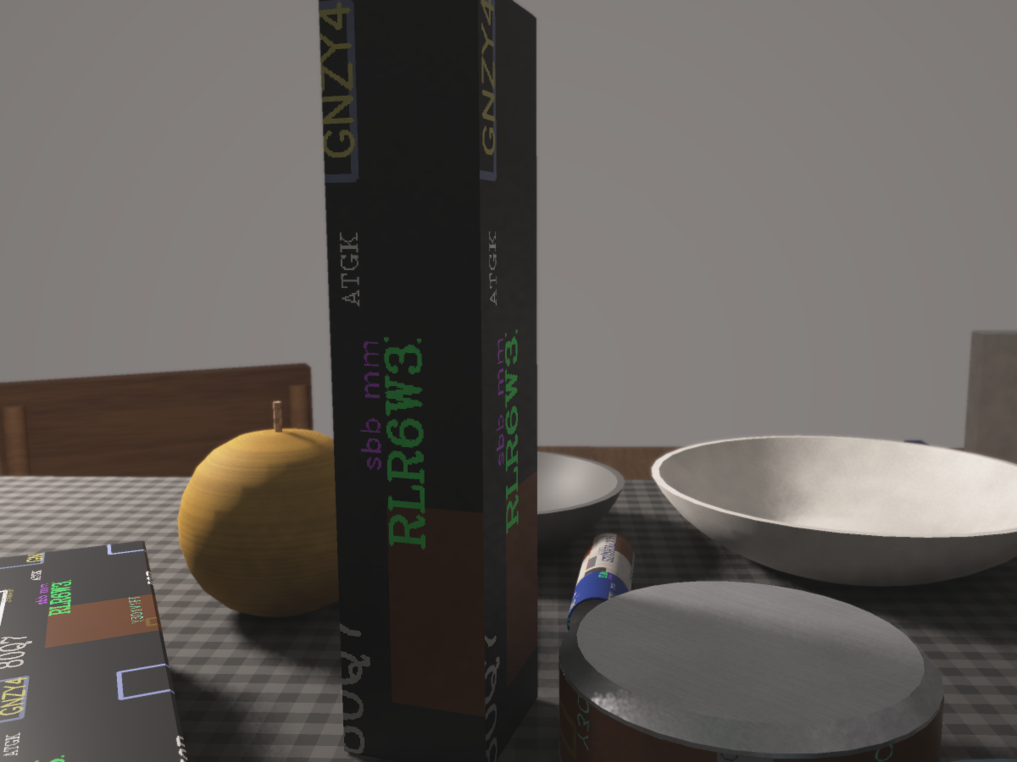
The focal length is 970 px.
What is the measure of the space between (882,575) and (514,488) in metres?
0.16

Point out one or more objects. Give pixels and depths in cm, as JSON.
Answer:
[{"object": "can", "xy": [743, 680], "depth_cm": 20.4}]

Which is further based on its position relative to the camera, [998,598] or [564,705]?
[998,598]

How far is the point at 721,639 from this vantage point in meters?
0.22

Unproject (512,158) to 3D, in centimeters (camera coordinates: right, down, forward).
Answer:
(0.1, -5.3, 22.9)

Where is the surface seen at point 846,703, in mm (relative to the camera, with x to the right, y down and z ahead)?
(67, 64, 193)

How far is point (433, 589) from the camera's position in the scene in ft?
0.74

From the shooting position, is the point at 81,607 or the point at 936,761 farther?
the point at 81,607

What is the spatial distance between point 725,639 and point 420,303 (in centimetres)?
10.4

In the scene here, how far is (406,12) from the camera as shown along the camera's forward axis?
0.684 feet

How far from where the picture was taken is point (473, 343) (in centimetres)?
21.5

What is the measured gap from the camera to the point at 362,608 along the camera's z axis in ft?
0.77

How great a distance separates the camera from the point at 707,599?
24.9cm

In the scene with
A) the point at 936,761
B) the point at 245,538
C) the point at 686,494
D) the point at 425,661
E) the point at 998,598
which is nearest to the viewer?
the point at 936,761

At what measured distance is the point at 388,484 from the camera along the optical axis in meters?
0.23

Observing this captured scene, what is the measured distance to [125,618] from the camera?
0.23m

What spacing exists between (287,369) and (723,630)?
1266 millimetres

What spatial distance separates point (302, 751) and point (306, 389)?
1227mm
